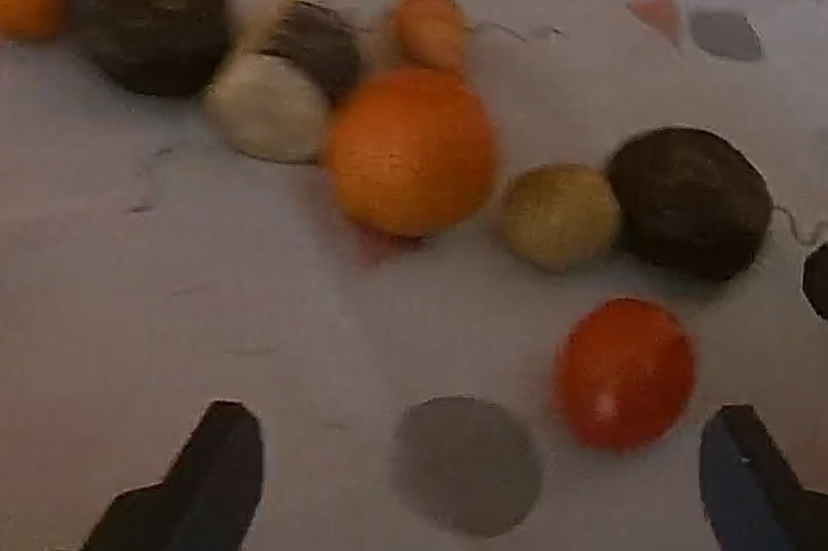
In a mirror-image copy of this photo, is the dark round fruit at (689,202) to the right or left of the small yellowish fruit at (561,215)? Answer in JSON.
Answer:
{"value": "left"}
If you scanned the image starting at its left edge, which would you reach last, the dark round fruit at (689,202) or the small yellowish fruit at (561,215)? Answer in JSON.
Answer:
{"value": "the dark round fruit"}
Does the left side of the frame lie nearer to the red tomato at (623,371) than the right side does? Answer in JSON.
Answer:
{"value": "no"}
